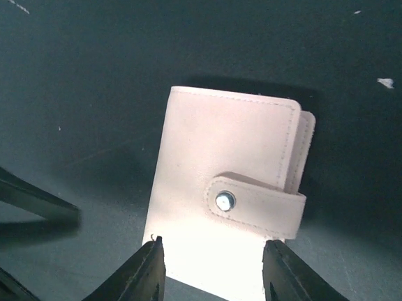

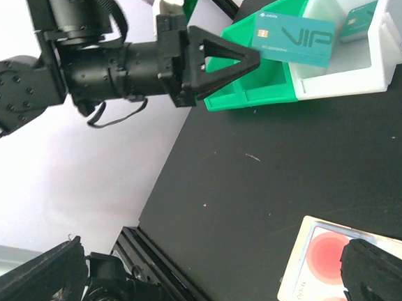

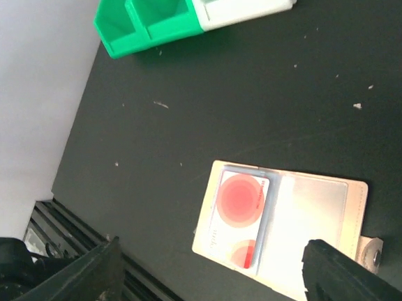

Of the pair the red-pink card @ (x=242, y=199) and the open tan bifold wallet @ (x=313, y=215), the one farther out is the red-pink card.
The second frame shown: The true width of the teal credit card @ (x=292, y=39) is 0.050 m.
